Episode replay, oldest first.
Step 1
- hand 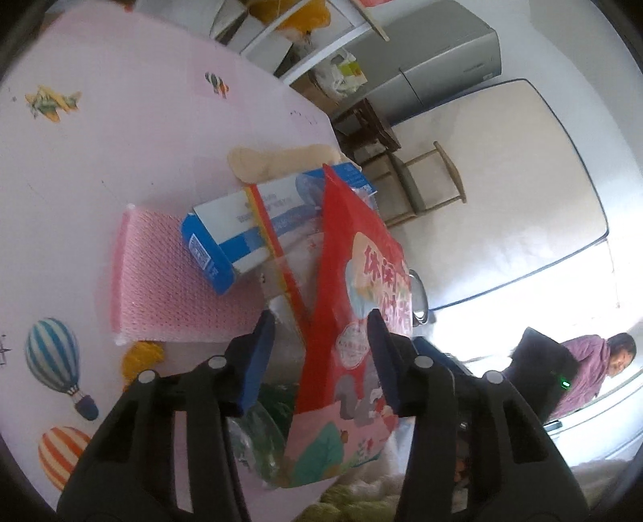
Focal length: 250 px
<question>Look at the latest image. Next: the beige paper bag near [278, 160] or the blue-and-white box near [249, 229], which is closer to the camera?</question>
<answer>The blue-and-white box.</answer>
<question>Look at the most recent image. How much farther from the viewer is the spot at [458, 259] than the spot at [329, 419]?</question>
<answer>About 1429 millimetres.</answer>
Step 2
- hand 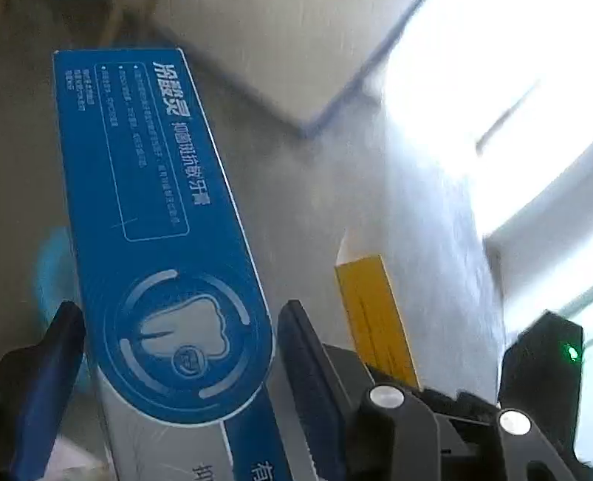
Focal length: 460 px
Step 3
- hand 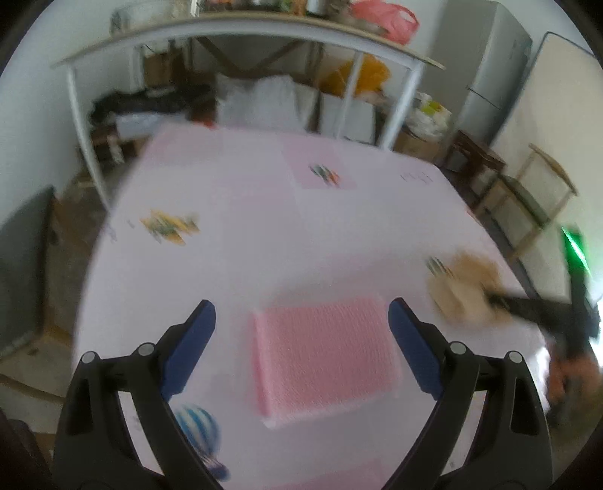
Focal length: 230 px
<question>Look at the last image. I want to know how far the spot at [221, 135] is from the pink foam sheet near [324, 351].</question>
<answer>About 371 millimetres.</answer>
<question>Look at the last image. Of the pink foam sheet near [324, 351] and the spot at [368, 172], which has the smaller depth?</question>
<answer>The pink foam sheet near [324, 351].</answer>
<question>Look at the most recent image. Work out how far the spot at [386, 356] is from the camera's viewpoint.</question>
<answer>About 143 millimetres.</answer>
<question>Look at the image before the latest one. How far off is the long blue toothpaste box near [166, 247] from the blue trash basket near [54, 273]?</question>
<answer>About 500 millimetres.</answer>
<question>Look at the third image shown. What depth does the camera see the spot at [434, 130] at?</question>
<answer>About 1340 millimetres.</answer>
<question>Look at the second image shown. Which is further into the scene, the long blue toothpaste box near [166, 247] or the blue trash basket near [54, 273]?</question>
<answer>The blue trash basket.</answer>
